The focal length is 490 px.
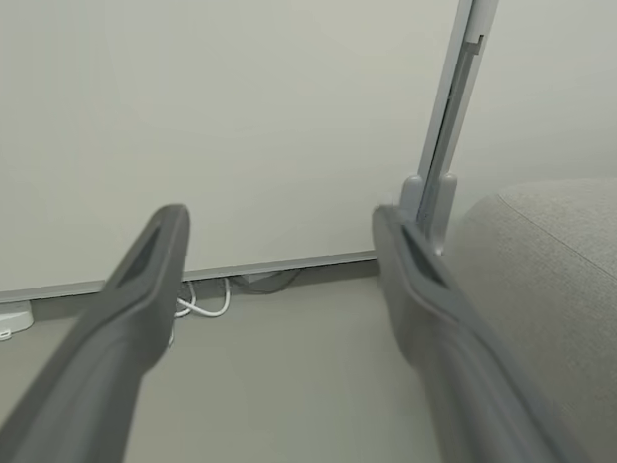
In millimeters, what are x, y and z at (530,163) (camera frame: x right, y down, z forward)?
(465, -143, 1015)

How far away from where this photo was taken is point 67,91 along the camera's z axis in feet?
2.06

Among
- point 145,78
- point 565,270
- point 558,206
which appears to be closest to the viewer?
point 565,270

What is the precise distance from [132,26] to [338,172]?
0.41 m

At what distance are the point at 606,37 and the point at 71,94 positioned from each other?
95.5cm

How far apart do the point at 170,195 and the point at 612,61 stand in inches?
35.00

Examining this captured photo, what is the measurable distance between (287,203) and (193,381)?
32.2cm

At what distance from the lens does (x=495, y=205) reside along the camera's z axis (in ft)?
2.15

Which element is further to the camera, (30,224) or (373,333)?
(373,333)

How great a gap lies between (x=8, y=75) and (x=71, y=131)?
0.10m

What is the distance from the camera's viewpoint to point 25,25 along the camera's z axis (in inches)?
22.46

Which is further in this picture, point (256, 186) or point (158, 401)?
point (256, 186)

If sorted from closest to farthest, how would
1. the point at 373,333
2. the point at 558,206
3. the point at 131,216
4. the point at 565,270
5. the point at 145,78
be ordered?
the point at 565,270
the point at 558,206
the point at 145,78
the point at 131,216
the point at 373,333

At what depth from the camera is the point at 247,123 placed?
0.75 meters

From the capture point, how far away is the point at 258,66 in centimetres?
70.5

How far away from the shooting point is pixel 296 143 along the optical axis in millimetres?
794

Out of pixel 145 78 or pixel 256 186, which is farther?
pixel 256 186

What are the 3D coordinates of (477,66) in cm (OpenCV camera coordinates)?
(30.1, -29.3, 84.5)

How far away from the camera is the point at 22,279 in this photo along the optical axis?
0.75 metres

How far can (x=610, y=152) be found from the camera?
1.08 m

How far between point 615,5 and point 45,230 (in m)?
1.07

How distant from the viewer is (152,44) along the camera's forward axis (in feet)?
2.09

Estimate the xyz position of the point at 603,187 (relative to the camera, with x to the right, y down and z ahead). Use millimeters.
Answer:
(399, -60, 656)
